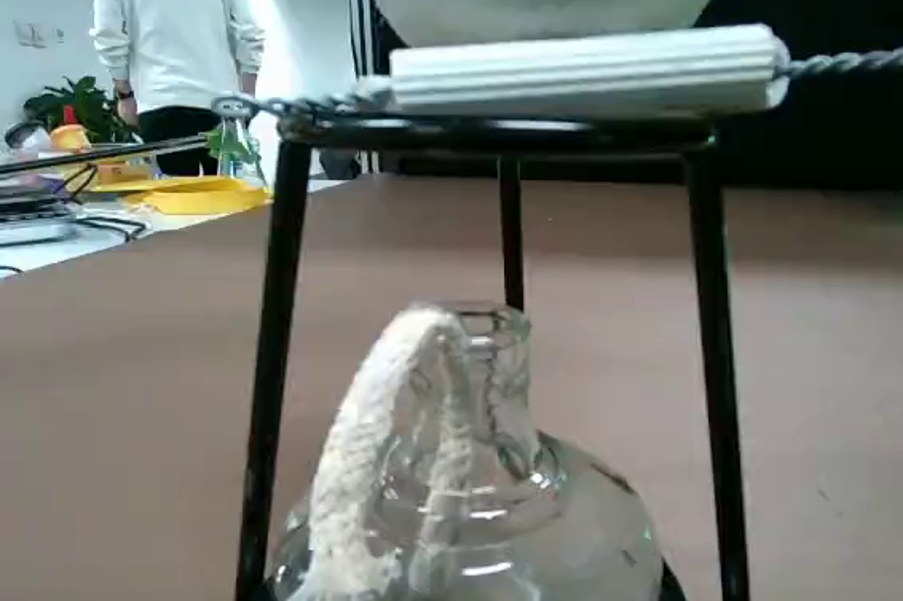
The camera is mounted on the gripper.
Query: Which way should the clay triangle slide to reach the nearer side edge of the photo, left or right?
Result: right
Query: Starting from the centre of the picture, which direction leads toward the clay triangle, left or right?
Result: right
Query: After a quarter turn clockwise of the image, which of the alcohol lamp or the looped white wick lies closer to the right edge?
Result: the looped white wick
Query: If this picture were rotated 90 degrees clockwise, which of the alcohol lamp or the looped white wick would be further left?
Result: the alcohol lamp
